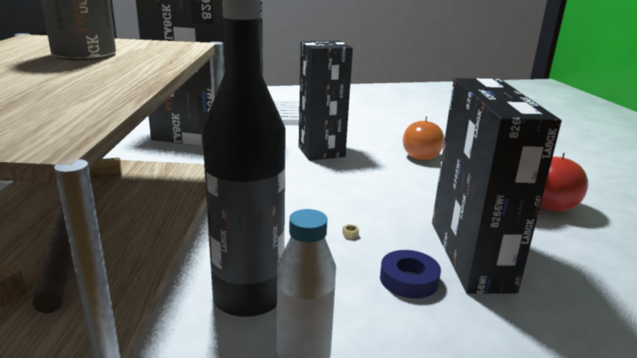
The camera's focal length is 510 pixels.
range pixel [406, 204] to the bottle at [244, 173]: 14 inches
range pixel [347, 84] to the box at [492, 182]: 16 inches
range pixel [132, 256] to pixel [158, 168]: 10 inches
